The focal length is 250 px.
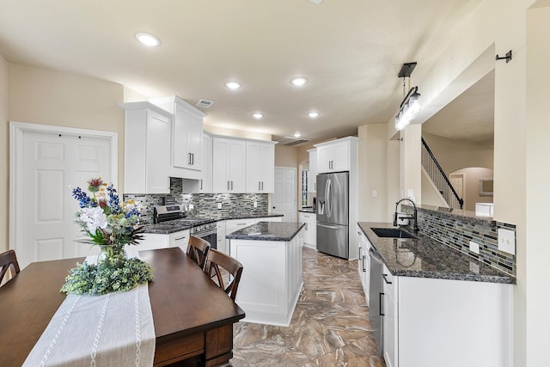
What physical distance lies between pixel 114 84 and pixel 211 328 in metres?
3.18

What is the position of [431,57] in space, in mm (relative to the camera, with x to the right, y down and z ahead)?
(1481, -1193, 2389)

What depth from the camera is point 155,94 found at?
135 inches

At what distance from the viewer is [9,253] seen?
1689 mm

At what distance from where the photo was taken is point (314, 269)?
4352mm

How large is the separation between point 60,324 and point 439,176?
698cm

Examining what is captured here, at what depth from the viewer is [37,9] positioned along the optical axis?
1.81 m

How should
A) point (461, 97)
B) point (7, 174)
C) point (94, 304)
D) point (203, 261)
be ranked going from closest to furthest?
point (94, 304), point (203, 261), point (7, 174), point (461, 97)

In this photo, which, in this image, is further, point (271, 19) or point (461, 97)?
point (461, 97)

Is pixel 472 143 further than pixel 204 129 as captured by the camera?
Yes

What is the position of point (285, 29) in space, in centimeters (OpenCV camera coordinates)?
(9, -123, 203)

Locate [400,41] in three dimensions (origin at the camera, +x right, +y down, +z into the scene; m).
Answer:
(1.08, -1.22, 2.17)

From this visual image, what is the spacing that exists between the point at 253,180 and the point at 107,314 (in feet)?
14.4

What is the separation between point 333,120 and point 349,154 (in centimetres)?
77

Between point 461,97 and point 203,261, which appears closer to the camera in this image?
point 203,261

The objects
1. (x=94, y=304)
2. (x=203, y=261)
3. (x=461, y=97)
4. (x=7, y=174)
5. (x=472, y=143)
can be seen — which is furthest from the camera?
(x=472, y=143)

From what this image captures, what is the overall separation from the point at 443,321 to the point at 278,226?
6.66 feet

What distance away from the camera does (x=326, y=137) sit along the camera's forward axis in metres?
6.25

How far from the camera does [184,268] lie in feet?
5.58

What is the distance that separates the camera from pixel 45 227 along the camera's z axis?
108 inches

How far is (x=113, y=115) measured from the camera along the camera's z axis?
3.04 meters

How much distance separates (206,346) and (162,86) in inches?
120

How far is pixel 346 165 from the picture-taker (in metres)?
5.06
